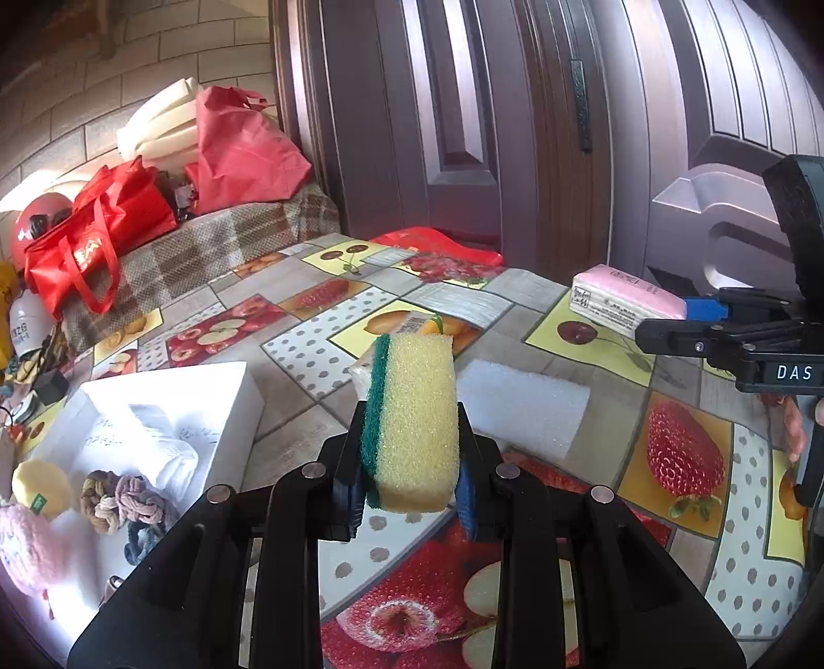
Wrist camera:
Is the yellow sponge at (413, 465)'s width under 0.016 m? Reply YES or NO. NO
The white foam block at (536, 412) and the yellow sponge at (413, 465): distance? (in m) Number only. 0.120
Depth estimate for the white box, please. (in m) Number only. 0.219
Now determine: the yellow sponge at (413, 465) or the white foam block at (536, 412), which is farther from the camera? white foam block
